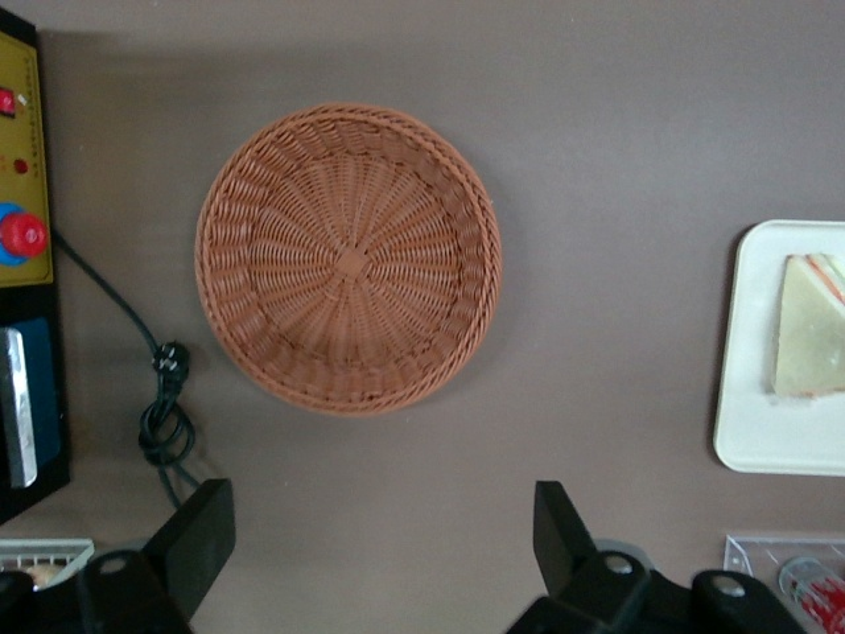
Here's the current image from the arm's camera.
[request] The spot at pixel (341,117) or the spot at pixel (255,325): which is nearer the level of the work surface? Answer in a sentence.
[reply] The one that's lower is the spot at pixel (255,325).
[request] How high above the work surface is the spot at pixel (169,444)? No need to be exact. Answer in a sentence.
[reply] The spot at pixel (169,444) is 17 millimeters above the work surface.
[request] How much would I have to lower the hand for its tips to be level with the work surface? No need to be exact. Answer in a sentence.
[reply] To bring its tips level with the work surface, the hand must descend 385 millimeters.
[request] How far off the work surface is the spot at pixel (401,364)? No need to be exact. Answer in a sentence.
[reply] Relative to the work surface, the height of the spot at pixel (401,364) is 23 millimeters.
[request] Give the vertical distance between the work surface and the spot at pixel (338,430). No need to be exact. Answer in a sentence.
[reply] Measured up from the work surface, the spot at pixel (338,430) is at 0 millimeters.
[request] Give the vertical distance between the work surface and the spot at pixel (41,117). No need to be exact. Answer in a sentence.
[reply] The spot at pixel (41,117) is 17 millimeters above the work surface.
